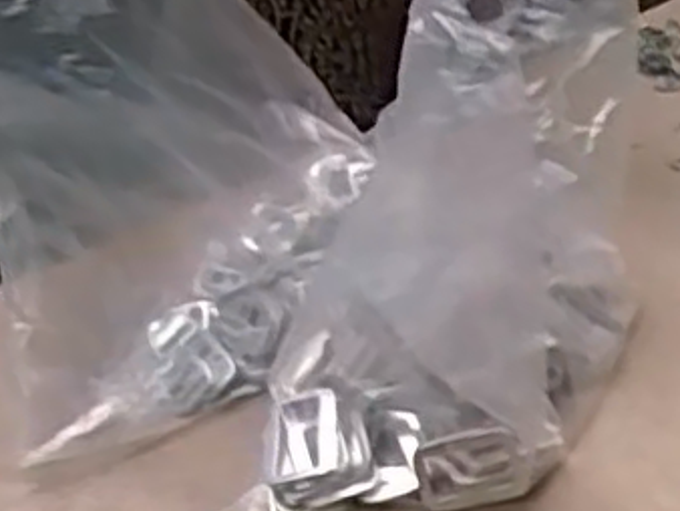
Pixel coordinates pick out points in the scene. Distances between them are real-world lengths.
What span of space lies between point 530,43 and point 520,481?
21.2cm

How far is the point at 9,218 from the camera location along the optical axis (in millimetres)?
637

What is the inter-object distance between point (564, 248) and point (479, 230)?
6.0 cm

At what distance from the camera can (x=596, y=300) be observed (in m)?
0.646

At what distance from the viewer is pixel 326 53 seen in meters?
0.895

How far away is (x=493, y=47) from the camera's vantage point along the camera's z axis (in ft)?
1.625

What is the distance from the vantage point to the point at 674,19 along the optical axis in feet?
2.878

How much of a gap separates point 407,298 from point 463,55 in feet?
0.376

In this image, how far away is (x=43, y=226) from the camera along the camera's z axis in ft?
2.150

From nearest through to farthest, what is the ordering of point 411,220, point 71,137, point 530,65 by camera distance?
point 411,220 → point 530,65 → point 71,137

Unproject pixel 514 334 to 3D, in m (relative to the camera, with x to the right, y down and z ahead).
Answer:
(0.085, 0.039, 0.608)

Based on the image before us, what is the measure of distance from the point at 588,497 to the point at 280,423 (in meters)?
0.151

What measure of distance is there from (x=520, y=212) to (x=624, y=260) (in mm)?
77

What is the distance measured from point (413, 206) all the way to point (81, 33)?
0.178 metres

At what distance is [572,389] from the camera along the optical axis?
62.8 centimetres

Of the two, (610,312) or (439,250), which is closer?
(439,250)

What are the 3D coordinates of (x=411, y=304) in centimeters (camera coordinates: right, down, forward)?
(3.2, 2.2, 55.6)

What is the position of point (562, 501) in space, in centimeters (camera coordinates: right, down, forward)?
(10.4, 11.5, 57.9)

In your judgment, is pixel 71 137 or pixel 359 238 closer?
pixel 359 238

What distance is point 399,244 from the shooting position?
559 mm

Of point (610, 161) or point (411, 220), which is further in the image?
point (610, 161)

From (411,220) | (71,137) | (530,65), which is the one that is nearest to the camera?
(411,220)

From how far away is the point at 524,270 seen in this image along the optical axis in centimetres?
62.1
